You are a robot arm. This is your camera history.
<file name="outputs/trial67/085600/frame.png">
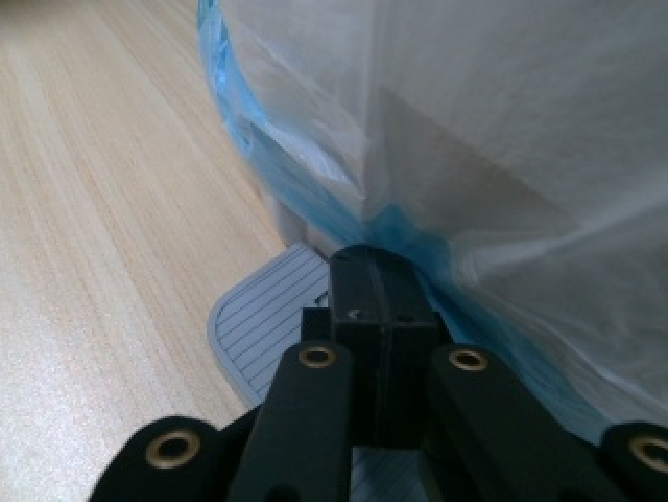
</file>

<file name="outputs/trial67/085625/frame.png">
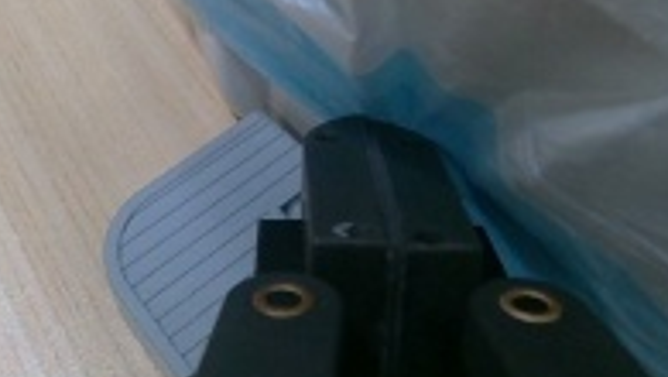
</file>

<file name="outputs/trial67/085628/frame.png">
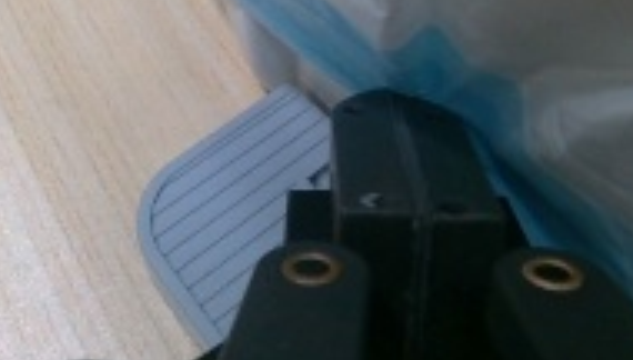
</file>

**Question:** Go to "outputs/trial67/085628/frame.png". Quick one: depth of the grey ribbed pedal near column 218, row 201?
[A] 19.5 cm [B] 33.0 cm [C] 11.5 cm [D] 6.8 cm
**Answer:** C

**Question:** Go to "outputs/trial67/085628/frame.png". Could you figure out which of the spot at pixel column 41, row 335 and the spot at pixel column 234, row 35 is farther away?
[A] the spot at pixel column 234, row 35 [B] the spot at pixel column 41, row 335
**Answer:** A

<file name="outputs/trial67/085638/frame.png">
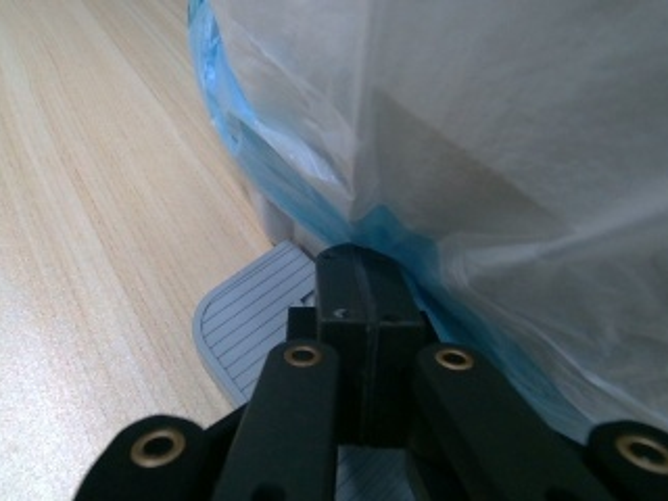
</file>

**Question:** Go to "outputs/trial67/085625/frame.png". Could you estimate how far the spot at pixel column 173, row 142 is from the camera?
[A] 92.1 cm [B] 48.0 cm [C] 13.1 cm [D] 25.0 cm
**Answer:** C

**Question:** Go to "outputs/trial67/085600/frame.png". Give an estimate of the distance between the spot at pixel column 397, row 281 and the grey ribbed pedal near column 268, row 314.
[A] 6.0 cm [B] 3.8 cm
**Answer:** B

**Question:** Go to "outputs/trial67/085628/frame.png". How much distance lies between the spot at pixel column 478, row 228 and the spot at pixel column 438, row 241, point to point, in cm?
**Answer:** 0.4 cm

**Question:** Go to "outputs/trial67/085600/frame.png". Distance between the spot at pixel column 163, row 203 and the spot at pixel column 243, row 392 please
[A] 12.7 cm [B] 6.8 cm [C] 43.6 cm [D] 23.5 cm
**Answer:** B

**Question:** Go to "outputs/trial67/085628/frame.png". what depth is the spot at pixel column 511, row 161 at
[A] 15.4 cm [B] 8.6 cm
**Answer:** B

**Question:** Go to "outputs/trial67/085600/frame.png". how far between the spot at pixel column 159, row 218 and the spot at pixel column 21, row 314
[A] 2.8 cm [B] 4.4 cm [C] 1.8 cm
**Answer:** B

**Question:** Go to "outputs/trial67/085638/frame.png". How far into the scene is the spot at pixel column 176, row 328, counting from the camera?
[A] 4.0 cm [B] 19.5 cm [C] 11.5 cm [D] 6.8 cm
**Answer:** C

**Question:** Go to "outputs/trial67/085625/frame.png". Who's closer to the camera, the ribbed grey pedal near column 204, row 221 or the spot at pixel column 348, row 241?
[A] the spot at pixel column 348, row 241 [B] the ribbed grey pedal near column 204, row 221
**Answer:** A

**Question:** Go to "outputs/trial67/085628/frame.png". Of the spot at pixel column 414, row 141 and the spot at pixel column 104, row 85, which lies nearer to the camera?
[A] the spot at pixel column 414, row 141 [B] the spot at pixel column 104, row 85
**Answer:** A

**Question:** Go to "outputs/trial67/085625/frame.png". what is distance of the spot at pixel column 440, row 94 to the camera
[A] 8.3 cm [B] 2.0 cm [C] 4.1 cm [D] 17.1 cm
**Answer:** A

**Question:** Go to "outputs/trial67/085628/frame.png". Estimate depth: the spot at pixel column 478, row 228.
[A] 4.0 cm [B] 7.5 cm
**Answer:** B

